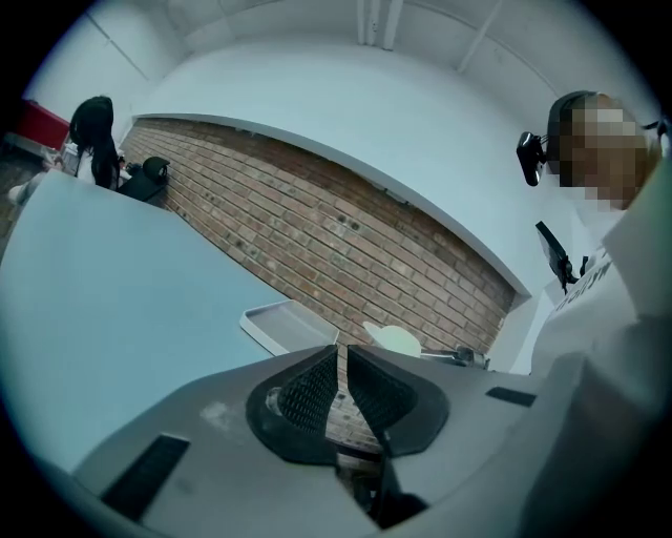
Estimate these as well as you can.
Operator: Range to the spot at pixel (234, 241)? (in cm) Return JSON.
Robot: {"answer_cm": 72.9}
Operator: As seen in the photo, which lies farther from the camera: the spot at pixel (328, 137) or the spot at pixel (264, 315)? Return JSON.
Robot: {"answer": "spot at pixel (328, 137)"}
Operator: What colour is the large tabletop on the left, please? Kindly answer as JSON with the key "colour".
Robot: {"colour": "light blue"}
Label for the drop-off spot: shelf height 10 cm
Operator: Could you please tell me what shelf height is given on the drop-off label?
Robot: 10 cm
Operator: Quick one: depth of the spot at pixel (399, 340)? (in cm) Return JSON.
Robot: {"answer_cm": 25.5}
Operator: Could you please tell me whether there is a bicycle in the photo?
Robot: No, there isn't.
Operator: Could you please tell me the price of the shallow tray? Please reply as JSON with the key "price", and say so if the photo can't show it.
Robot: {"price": "cannot tell from the photo"}
